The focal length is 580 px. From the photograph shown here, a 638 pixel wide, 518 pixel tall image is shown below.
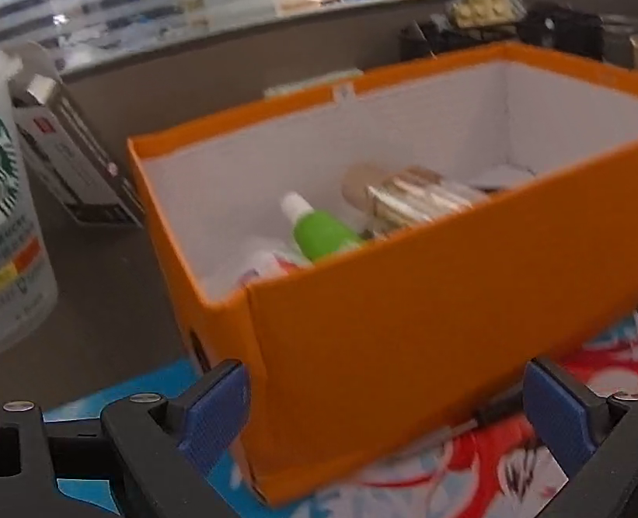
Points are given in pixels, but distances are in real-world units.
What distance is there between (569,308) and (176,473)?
0.206 metres

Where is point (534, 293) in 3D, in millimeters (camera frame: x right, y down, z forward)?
(87, 15, 224)

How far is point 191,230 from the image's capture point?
0.358 metres

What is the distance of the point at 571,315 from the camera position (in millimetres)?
242

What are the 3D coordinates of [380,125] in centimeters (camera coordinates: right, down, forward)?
(4.1, -9.0, 38.3)

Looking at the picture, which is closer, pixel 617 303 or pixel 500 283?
pixel 500 283

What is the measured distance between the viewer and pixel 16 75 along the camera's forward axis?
1.120 ft

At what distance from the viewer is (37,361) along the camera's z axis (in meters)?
0.328

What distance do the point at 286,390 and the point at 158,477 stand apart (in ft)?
0.383

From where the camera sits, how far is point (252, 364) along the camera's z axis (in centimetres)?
18.1

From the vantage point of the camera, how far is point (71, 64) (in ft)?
1.464

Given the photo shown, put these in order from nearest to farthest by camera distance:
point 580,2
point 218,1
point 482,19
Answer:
point 218,1
point 482,19
point 580,2

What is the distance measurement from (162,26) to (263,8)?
0.091 meters

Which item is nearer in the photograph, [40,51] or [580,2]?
[40,51]

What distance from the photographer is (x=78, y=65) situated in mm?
446

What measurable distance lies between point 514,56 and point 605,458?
0.380 meters

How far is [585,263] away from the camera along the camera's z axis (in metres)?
0.230
